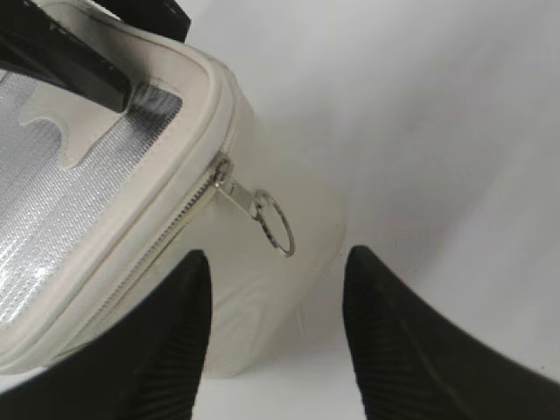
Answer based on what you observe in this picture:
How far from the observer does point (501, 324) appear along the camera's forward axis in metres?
0.19

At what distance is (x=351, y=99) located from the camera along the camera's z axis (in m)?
0.28

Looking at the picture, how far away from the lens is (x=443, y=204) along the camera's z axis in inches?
8.88

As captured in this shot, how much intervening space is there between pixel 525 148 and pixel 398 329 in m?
0.18

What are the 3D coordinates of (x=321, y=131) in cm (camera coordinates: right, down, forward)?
(2.6, -4.0, 27.8)

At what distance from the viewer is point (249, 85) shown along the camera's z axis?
0.32 m

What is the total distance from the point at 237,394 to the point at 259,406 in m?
0.01

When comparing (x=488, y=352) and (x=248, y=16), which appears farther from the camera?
(x=248, y=16)

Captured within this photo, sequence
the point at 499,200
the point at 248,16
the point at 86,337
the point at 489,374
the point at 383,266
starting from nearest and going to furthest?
the point at 489,374 → the point at 383,266 → the point at 86,337 → the point at 499,200 → the point at 248,16

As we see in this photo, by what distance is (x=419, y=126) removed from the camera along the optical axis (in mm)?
250

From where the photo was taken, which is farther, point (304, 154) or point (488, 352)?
point (304, 154)

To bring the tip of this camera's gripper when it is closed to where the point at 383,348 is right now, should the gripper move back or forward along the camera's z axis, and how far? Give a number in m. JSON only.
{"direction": "back", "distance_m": 0.036}

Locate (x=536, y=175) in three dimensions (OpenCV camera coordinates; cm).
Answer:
(12.5, -0.9, 21.2)

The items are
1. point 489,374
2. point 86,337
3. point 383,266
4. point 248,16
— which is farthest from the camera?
point 248,16

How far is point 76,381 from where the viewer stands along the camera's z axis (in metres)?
0.06

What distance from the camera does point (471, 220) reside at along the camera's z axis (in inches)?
8.53

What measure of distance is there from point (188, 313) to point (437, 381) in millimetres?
55

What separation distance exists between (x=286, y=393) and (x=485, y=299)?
107mm

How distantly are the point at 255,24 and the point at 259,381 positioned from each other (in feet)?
0.88

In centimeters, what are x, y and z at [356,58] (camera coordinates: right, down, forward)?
(5.0, -9.2, 29.0)

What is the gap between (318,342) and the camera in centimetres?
22.4

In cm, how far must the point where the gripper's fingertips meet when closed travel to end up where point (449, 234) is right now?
13.0

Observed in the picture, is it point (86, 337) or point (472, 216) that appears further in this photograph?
point (472, 216)

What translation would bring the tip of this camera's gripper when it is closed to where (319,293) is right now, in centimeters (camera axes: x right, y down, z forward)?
(2.2, 2.9, 11.5)

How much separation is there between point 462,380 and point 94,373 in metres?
0.06

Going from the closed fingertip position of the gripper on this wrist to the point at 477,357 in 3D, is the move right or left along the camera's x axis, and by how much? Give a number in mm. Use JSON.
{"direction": "right", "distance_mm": 33}

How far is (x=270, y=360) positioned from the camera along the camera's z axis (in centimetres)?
23.1
